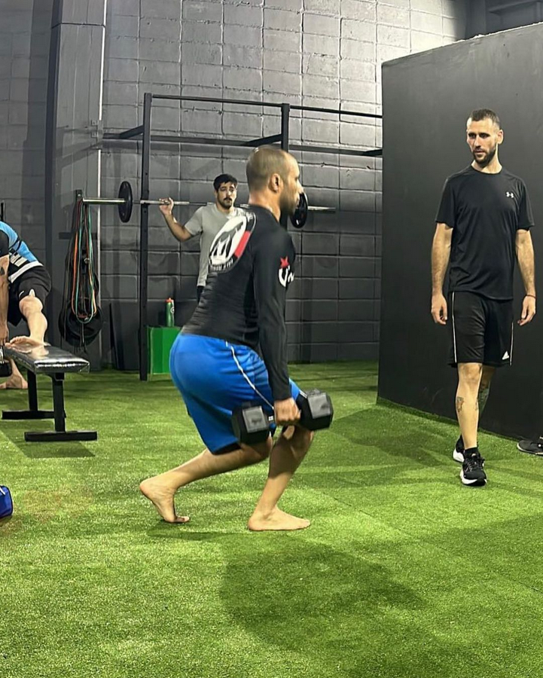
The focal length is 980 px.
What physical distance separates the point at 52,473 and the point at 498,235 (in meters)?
2.28

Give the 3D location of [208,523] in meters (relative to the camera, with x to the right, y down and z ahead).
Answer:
(-0.23, 0.68, 3.59)

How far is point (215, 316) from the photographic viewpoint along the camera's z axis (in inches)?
126

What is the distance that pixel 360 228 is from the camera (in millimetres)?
9562

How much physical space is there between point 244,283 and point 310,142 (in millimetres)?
6264

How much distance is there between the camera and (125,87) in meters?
8.45

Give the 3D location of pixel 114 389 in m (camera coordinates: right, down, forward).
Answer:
(-1.16, 0.37, 7.25)

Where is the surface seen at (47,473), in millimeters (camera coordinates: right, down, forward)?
(-1003, 603, 4395)

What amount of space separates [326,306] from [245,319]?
6309 mm

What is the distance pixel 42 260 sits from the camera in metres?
8.31

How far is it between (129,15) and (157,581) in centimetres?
661

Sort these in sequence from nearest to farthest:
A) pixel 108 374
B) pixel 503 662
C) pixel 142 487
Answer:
pixel 503 662
pixel 142 487
pixel 108 374

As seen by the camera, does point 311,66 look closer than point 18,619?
No

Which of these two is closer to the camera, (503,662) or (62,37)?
(503,662)

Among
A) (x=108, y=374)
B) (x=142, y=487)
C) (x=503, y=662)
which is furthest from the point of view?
(x=108, y=374)

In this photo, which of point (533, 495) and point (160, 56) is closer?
point (533, 495)

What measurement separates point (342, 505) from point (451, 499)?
0.48 meters

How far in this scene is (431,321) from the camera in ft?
19.8

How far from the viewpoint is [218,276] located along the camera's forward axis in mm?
3195

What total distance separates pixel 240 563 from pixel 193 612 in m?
0.47

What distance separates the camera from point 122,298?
28.0 feet

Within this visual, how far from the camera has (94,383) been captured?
7.59 m

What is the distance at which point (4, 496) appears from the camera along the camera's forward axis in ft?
11.6
